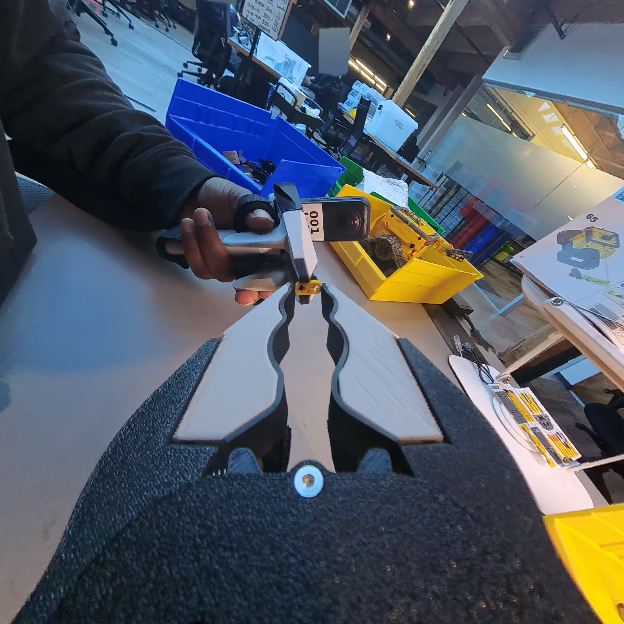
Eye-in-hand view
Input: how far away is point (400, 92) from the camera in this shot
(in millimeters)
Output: 4542 mm.
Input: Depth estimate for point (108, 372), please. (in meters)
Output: 0.181 m.
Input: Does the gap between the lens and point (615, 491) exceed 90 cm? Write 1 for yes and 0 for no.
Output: 1
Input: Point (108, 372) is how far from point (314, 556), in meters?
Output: 0.198 m.
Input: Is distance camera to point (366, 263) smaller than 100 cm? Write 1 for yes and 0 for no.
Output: 1
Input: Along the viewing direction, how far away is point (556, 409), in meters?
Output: 2.390 m.
